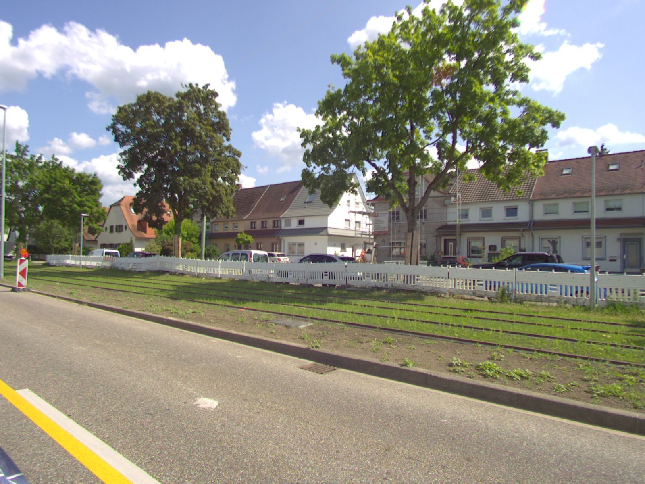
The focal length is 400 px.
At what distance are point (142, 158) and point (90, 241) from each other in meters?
51.2

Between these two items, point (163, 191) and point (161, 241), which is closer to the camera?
point (163, 191)

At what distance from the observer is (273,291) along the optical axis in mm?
16709

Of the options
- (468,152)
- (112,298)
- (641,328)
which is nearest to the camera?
(641,328)

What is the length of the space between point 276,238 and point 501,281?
32.7 m

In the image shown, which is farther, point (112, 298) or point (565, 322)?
point (112, 298)

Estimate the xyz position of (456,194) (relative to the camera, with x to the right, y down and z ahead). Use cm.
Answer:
(1120, -391, 3448)

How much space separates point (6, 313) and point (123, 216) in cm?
5536

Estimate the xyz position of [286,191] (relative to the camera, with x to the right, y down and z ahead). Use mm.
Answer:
(-4531, -6096, 49559)

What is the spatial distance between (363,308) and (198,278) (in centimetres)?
1414

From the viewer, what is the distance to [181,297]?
1379 cm

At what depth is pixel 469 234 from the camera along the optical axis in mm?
32360

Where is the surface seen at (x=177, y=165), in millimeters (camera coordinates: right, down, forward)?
(-9072, -4632, 24746)

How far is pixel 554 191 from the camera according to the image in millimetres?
29577

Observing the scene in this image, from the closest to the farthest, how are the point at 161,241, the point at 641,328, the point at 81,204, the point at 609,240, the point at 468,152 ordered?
the point at 641,328, the point at 468,152, the point at 609,240, the point at 81,204, the point at 161,241

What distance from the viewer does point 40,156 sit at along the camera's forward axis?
4926 cm

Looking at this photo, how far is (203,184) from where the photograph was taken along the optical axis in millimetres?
23981

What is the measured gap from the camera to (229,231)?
50.3m

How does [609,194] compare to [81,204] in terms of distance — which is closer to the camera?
[609,194]

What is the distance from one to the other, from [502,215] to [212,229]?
116 feet

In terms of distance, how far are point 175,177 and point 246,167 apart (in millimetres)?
5694

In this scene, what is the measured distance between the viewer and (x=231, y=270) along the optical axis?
22.1m

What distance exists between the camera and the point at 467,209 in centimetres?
3272
